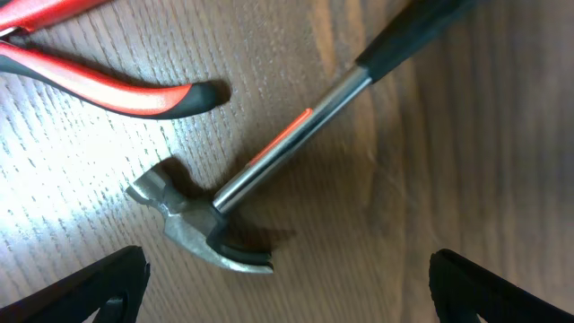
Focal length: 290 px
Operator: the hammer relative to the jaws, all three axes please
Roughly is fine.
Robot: 4 cm to the left, 0 cm up, 2 cm forward
